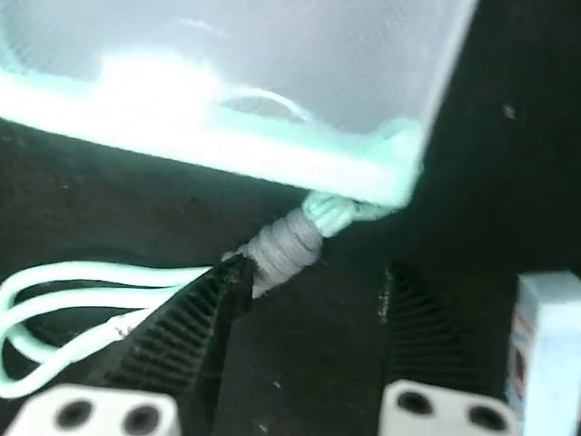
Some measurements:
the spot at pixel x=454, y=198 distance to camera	4.7 inches
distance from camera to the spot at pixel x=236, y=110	4.5 inches
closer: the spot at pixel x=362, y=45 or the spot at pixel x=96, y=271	The spot at pixel x=362, y=45
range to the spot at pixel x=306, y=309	5.5 inches
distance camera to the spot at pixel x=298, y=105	4.4 inches
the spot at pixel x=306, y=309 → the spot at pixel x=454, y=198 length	2.3 inches
